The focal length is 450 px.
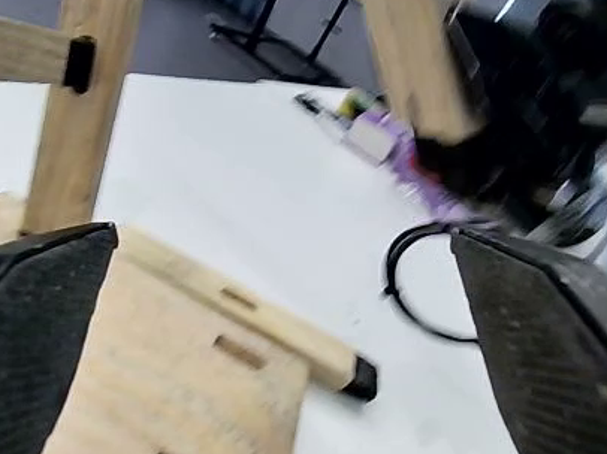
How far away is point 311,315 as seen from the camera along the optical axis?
1.373 feet

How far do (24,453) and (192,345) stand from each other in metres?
0.215

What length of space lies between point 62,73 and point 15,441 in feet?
0.523

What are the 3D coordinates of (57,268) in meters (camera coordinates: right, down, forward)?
(-0.042, 0.007, 0.077)

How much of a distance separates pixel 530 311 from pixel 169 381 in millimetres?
220

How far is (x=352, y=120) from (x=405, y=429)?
82.8cm

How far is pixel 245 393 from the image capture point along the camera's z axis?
0.273m

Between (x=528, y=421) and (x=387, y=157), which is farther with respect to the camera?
(x=387, y=157)

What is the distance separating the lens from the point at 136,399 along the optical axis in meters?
0.232

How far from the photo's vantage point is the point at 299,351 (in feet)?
1.097

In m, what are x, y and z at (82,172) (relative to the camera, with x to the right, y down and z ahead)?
(-0.105, -0.026, 0.214)

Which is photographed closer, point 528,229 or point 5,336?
point 5,336

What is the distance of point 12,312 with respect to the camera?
0.065 m

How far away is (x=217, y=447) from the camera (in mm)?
235

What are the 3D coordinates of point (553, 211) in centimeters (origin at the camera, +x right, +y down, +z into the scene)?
(12.8, -0.8, 23.5)

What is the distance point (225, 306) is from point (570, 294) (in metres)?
0.286

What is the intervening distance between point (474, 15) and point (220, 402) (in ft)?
0.772

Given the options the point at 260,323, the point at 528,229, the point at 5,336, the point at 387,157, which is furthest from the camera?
the point at 387,157

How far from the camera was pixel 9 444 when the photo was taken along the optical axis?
2.61 inches

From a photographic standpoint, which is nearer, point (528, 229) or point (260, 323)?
point (528, 229)

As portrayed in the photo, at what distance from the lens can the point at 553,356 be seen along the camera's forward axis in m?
0.066

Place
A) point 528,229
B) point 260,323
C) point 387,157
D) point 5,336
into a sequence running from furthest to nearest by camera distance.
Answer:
point 387,157
point 260,323
point 528,229
point 5,336

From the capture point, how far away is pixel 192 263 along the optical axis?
0.352 m
